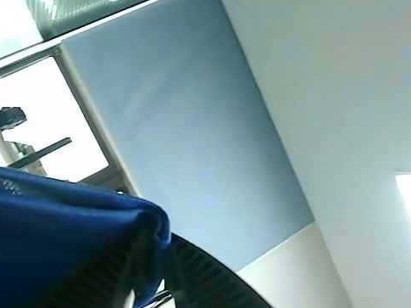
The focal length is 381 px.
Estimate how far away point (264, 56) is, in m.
2.34
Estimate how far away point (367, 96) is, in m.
1.75
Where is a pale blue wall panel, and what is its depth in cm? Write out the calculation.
Pixel: (187, 122)
Endpoints: (136, 11), (246, 265)
Apparent size = √((246 − 136)² + (265 − 11)²) = 277 px
Real size ≈ 185.3 cm
Distance from the camera = focal length × real size ÷ apparent size = 381 × 185.3 ÷ 277 = 254.9 cm
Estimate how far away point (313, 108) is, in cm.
214.5
